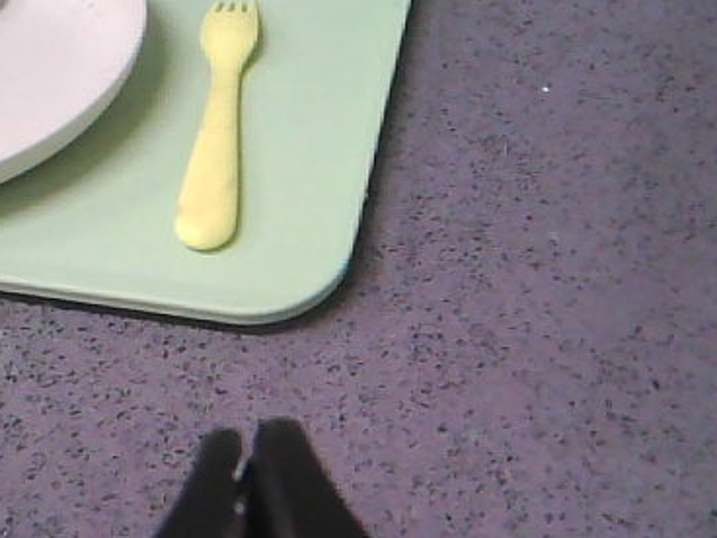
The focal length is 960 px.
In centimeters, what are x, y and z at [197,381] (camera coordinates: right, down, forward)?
(-5.2, 3.6, 30.8)

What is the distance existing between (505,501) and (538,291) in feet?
0.260

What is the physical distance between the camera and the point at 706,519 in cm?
28.0

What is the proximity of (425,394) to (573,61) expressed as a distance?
18.1cm

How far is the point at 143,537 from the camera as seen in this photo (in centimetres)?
27.3

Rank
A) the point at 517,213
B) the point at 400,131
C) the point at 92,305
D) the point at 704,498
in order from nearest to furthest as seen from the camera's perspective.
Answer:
the point at 704,498
the point at 92,305
the point at 517,213
the point at 400,131

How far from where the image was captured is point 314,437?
295mm

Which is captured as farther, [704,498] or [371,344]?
[371,344]

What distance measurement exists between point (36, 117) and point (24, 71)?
3.5 centimetres

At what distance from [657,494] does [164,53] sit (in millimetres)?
268

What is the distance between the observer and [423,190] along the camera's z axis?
0.364 m

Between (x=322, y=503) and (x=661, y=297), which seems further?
(x=661, y=297)

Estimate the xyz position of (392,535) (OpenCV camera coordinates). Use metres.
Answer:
(0.009, 0.074, 0.275)

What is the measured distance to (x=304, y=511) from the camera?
0.091 m

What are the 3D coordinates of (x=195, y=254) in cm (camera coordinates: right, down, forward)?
(-5.8, -0.5, 34.1)

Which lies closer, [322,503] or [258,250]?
[322,503]

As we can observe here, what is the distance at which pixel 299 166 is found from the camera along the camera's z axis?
14.59 inches

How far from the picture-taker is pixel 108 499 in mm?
281

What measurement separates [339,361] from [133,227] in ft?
0.318

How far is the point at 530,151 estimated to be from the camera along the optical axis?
1.241 ft

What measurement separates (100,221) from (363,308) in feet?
0.346

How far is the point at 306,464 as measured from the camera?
0.102 metres

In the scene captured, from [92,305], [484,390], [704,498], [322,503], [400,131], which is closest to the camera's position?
[322,503]
